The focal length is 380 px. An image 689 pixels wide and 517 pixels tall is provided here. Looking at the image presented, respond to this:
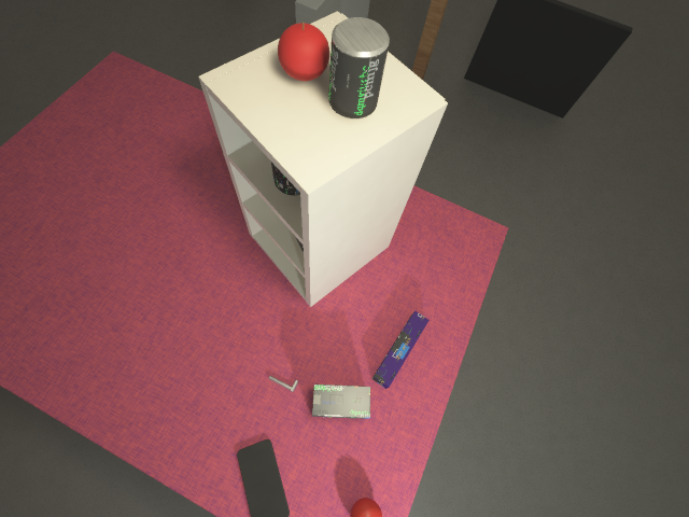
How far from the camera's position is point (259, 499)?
782 mm

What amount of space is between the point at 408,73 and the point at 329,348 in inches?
24.61

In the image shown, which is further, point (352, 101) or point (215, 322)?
point (215, 322)

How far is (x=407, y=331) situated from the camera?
919mm

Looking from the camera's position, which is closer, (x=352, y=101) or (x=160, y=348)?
(x=352, y=101)

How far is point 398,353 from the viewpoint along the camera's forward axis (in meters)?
0.894

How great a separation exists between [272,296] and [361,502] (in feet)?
1.630

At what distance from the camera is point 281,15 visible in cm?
246.2

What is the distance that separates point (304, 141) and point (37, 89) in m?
2.341

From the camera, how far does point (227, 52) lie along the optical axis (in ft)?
7.499

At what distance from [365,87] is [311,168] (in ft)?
0.425

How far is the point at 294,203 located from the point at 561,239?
5.620ft

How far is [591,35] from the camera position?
1.856 metres

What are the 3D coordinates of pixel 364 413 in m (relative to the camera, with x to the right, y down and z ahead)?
(0.042, 0.329, 0.804)

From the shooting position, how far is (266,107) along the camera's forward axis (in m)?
0.560

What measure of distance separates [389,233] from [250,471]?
2.035 ft

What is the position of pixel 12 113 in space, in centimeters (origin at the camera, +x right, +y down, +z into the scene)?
(-174.2, -75.9, 197.8)

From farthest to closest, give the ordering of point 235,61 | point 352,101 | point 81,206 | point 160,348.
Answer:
point 81,206 > point 160,348 > point 235,61 > point 352,101

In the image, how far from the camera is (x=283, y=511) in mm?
777

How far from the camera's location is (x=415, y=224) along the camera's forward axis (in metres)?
1.093

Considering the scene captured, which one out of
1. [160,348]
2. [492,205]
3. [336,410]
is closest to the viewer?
[336,410]

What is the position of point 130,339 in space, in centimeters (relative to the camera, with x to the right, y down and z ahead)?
(-51.0, 19.4, 90.1)

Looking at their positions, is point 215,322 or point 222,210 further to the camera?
point 222,210
